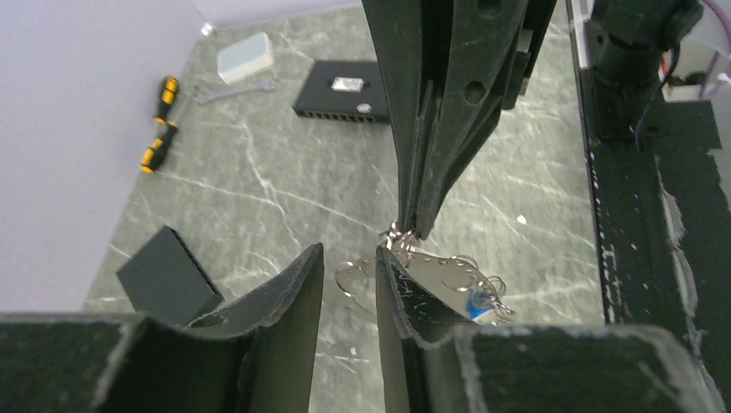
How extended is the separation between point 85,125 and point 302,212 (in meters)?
0.38

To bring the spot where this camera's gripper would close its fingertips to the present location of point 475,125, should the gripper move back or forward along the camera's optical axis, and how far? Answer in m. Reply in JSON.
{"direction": "forward", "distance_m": 0.020}

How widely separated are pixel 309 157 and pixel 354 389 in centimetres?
32.4

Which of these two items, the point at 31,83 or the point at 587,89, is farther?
the point at 31,83

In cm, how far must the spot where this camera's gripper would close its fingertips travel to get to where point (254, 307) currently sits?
6.7

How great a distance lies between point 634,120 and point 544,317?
253 mm

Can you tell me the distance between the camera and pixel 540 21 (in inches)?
5.98

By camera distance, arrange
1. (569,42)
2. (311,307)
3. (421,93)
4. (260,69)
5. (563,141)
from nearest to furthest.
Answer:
1. (311,307)
2. (421,93)
3. (563,141)
4. (569,42)
5. (260,69)

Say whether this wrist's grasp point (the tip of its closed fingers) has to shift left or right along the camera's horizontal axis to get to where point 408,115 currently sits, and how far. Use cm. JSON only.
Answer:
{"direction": "right", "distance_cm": 2.4}

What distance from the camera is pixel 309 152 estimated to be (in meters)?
0.57

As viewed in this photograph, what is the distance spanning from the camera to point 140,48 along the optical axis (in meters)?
0.68

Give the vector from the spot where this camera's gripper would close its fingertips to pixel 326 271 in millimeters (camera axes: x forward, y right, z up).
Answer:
(325, -43, -62)

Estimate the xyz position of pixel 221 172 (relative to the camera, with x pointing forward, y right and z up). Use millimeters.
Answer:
(604, -232, 59)

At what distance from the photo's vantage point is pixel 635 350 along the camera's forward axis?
0.03 m

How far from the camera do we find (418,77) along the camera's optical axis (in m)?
0.14

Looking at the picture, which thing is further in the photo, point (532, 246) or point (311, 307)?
point (532, 246)

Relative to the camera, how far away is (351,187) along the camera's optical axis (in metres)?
0.52

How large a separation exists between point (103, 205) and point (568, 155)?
69.8cm

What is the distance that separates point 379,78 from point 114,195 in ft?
1.59

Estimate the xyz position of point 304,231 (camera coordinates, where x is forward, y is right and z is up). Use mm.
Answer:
(510, -82, -30)

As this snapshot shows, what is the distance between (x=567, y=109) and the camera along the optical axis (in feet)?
1.54

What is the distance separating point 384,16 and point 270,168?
470mm

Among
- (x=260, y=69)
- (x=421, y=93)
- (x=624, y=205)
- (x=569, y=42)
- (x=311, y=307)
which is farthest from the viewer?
(x=260, y=69)

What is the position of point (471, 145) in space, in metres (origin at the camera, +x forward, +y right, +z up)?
(0.195, 0.056, 0.033)

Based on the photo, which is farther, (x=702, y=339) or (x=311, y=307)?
(x=702, y=339)

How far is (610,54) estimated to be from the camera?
0.42 metres

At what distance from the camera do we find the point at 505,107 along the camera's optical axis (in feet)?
0.63
